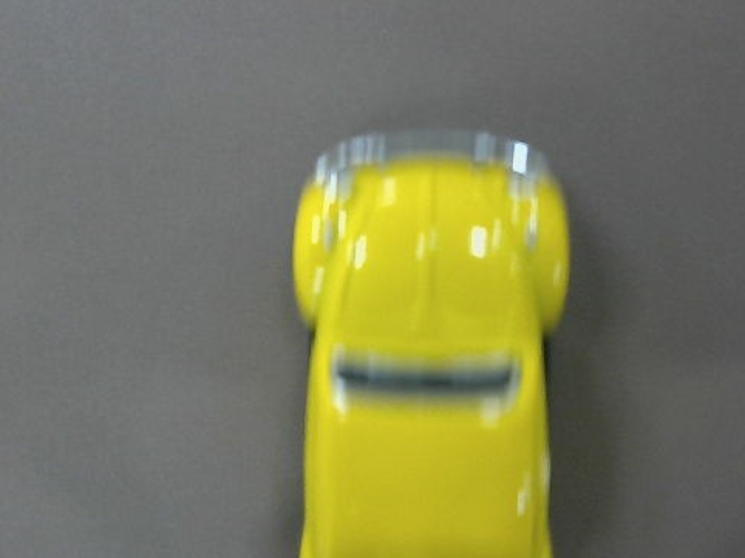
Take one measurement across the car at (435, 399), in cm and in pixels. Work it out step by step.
Physical size ≈ 4.0 cm
Opposite edges: (306, 399), (546, 399)
Apparent size = 546 − 306 = 240 px
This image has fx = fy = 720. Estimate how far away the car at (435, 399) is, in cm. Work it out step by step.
Depth = focal length × physical size / apparent size = 720 × 4.0 / 240 = 12.0 cm
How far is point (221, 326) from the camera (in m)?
0.15
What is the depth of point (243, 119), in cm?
14.8
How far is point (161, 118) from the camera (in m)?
0.15
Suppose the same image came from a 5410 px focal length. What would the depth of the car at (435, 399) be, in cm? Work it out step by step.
Depth = focal length × physical size / apparent size = 5410 × 4.0 / 240 = 90.2 cm
